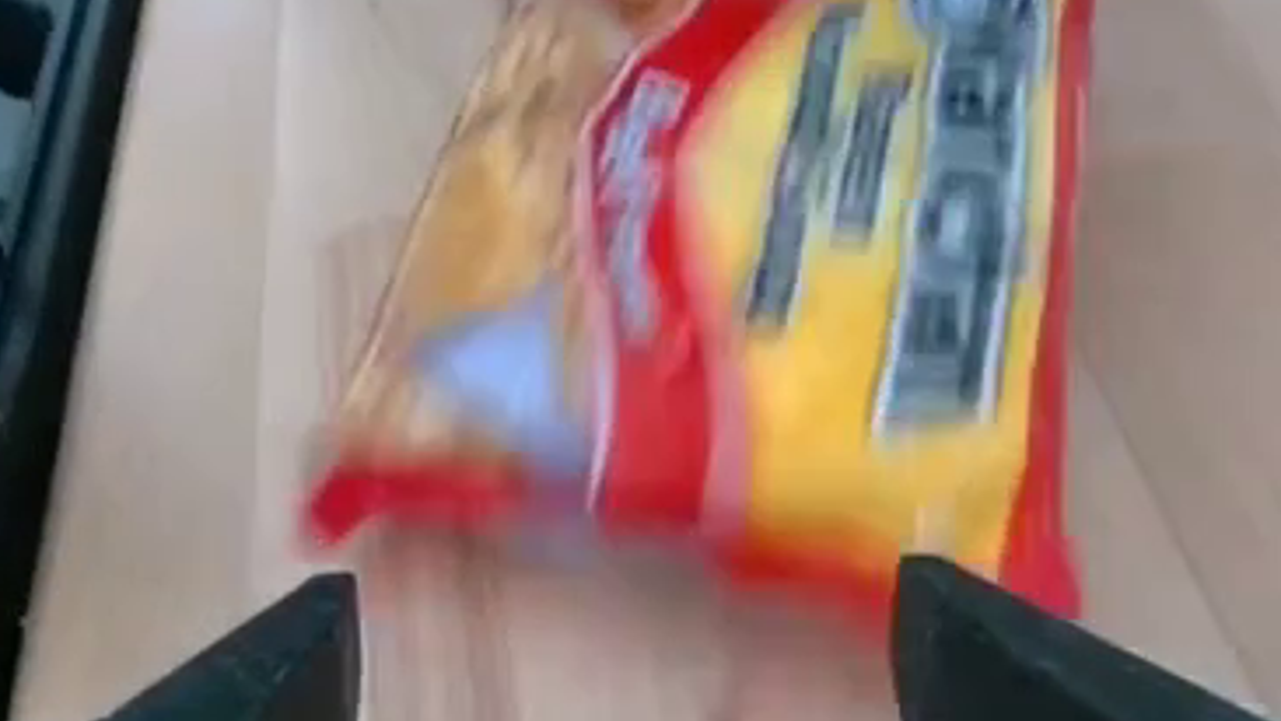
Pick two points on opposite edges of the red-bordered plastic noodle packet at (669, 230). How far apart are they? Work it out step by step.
True size ≈ 10.5 cm
Edge pixels: (413, 216), (1070, 252)
Size in the image = √((1070 − 413)² + (252 − 216)²) = 658 px
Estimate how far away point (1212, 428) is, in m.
0.156
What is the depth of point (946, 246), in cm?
16.2
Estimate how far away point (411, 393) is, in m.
0.179
